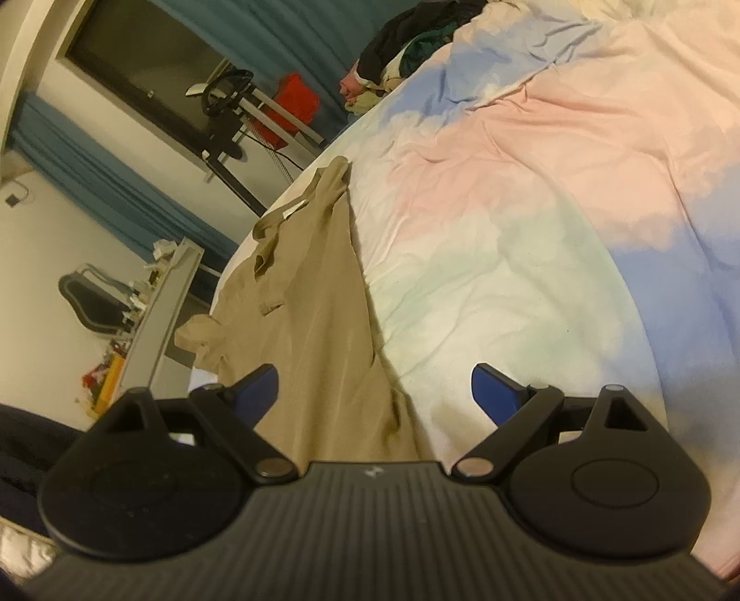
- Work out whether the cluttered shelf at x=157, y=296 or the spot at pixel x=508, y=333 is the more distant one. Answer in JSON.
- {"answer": "cluttered shelf at x=157, y=296"}
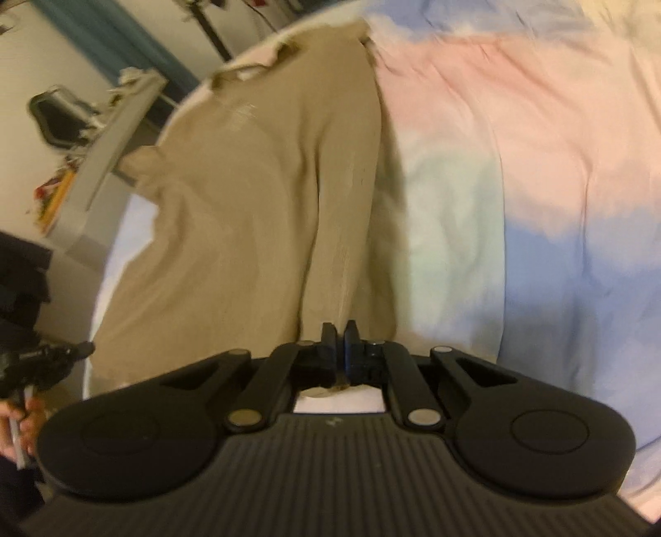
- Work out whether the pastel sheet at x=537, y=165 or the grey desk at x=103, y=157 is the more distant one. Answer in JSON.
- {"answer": "grey desk"}
